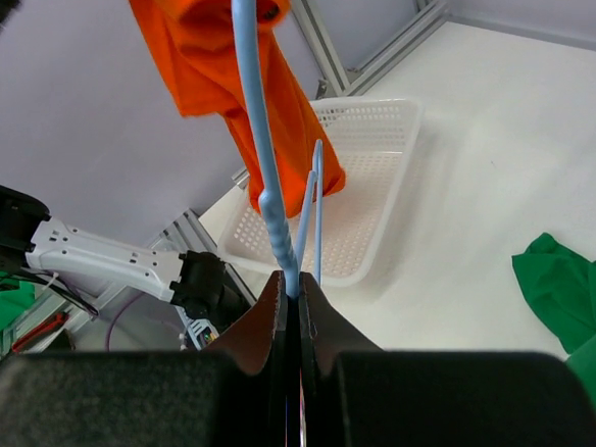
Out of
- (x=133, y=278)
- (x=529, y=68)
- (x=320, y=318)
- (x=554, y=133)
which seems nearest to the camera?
(x=320, y=318)

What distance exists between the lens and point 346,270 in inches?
25.14

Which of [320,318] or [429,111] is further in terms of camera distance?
[429,111]

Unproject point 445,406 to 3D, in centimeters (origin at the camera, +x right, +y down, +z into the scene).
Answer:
(1.1, 1.4, 3.1)

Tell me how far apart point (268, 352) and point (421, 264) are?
55.3 cm

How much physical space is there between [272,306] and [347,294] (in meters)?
0.527

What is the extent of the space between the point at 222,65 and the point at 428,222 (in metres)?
0.411

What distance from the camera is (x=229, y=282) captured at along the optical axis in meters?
0.714

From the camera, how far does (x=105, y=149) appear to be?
72.3 cm

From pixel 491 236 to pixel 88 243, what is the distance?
22.08 inches

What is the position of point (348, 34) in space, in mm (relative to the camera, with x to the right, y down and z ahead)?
(111, -416, 875)

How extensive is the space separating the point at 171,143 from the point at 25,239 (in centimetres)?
34.3

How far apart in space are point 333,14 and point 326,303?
2.811ft

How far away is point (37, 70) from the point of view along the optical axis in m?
0.604

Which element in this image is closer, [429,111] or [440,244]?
[440,244]

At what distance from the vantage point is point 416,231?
0.626m

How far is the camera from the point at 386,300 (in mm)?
584

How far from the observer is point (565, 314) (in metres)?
0.456

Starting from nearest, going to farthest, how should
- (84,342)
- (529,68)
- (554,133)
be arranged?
(554,133), (529,68), (84,342)

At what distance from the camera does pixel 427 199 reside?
0.650 meters

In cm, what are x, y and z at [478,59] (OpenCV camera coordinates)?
(35.3, -32.1, 77.8)

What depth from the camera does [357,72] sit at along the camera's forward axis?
0.856 m

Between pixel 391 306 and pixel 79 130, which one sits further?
pixel 79 130
